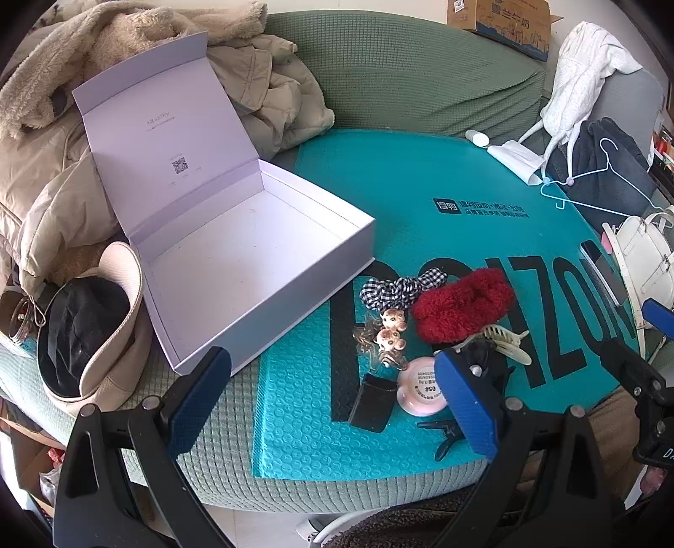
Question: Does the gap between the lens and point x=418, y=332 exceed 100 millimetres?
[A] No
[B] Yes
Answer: B

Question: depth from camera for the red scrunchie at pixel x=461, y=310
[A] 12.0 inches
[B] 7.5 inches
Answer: B

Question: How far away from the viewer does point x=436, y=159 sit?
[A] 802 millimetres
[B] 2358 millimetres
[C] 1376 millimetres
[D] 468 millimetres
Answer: D

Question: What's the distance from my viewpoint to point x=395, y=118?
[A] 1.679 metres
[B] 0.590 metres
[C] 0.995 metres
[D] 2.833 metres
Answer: B

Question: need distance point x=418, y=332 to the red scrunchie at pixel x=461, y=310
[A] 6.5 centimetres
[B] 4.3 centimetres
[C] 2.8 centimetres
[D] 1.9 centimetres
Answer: B

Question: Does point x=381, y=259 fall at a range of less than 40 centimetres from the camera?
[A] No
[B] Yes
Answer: B

